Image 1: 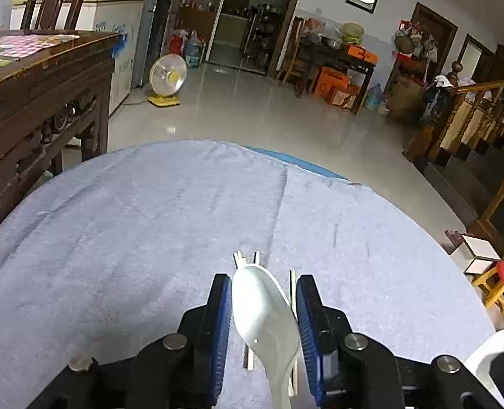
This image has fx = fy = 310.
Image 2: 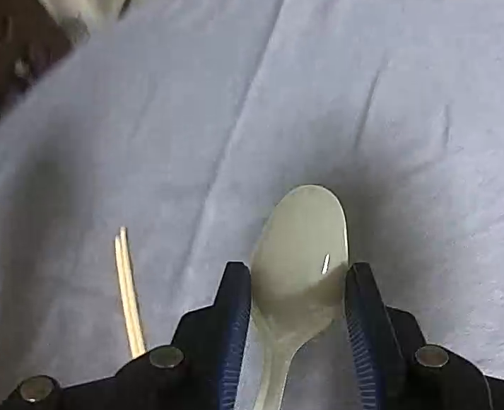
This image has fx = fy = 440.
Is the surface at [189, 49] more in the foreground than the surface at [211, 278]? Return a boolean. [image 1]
false
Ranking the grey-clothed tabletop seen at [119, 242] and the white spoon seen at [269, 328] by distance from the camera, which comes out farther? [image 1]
the grey-clothed tabletop
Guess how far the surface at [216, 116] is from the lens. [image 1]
2441 millimeters
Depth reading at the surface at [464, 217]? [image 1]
2151 millimeters
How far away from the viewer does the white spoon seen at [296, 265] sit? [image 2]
128 millimeters
